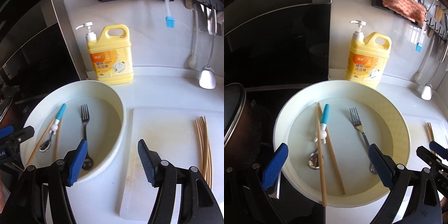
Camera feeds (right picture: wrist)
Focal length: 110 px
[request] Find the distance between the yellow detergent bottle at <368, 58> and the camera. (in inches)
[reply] 11.5 in.
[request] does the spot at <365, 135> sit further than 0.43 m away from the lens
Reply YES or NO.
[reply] NO
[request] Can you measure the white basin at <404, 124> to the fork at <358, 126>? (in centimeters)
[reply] Around 11.6 cm, point to point.
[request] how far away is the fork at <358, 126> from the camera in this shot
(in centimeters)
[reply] 25.7 cm from the camera.
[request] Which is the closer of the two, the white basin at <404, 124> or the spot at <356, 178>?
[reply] Pretty sure it's the spot at <356, 178>.
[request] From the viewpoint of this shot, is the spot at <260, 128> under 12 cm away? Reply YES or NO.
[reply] NO
